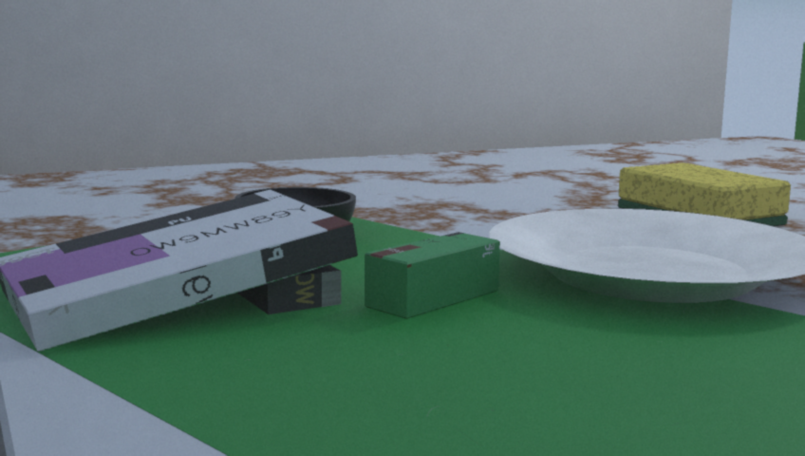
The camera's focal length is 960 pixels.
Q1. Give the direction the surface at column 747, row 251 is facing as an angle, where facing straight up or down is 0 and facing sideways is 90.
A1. Approx. 26°

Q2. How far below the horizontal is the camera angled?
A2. Approx. 12°

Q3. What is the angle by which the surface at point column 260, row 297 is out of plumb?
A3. Approx. 0°

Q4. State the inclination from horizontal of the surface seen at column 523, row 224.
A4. Approx. 21°

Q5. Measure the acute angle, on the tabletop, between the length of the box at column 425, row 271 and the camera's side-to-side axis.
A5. Approx. 47°

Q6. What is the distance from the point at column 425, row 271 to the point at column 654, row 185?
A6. Approx. 25.9 centimeters

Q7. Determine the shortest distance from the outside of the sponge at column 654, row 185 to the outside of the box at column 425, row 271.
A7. Approx. 19.1 centimeters

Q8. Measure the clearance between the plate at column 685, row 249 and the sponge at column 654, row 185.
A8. Approx. 4.0 centimeters

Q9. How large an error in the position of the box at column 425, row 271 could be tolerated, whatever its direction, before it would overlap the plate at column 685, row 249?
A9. Approx. 0.5 centimeters

